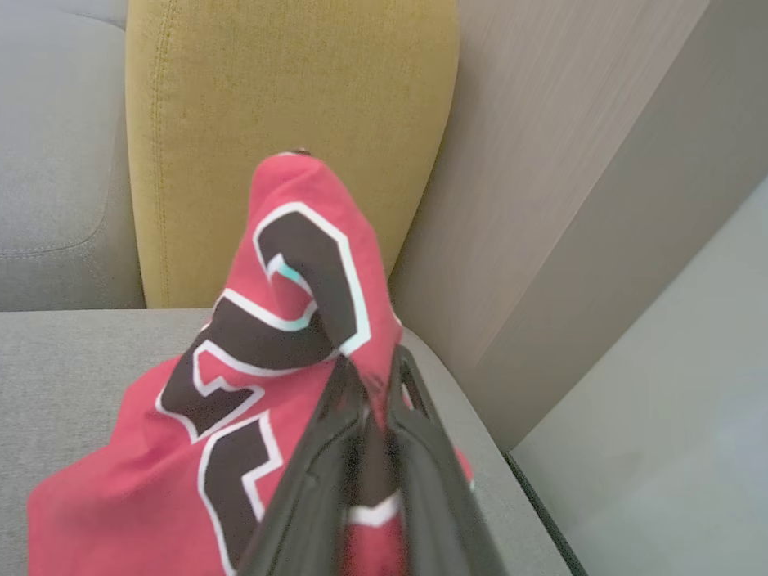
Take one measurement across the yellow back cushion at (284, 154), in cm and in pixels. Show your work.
True span ≈ 30.1 cm
Edge pixels: (128, 154), (437, 154)
Apparent span = 437 - 128 = 309 px
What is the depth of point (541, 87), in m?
0.353
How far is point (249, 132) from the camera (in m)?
0.348
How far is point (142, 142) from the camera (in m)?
0.357
